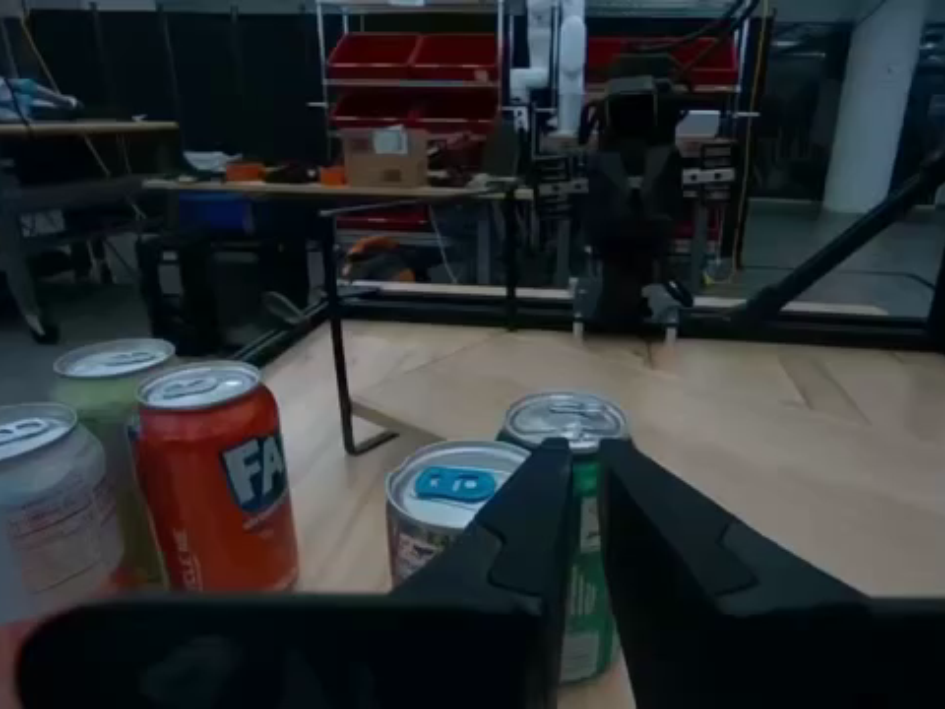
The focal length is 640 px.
<question>the move from the green can seen at 575,416 to the red can seen at 207,446 in camera left/right, up/down, forward/back? [centimeters] Count right and up and forward as positive.</question>
<answer>(-16.3, -1.5, 1.7)</answer>
<question>Are the fingers to the left of the blue-topped can seen at 453,473?</question>
<answer>no</answer>
